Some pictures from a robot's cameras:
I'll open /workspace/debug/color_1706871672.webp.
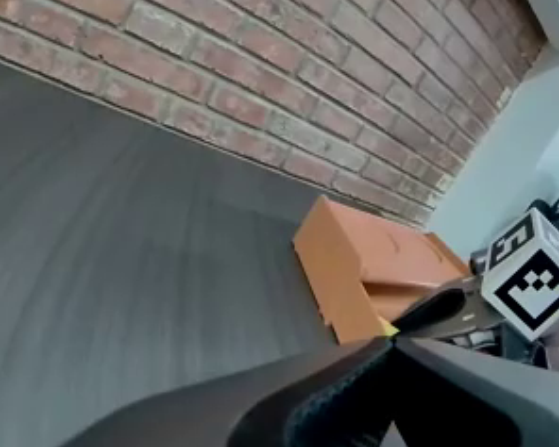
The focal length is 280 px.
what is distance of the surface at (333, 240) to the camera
about 0.308 metres
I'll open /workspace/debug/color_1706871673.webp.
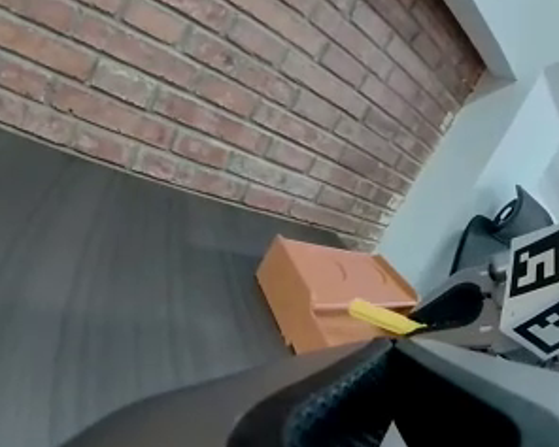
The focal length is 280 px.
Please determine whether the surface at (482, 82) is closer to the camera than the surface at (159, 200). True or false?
false
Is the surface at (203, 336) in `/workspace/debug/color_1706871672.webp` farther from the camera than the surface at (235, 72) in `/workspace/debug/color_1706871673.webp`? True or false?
false
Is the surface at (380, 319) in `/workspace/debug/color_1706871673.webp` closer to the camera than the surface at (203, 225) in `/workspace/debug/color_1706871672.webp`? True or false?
true
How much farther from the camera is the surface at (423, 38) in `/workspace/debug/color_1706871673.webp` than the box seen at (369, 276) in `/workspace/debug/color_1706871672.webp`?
0.292 metres
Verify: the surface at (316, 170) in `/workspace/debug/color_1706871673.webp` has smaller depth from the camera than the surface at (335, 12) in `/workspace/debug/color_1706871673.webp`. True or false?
false
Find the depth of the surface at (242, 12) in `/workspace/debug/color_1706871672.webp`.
about 0.422 metres
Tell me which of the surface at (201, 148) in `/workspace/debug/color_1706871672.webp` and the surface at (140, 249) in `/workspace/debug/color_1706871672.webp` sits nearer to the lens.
the surface at (140, 249) in `/workspace/debug/color_1706871672.webp`
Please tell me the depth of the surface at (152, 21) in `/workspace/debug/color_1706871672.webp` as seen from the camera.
about 0.411 metres
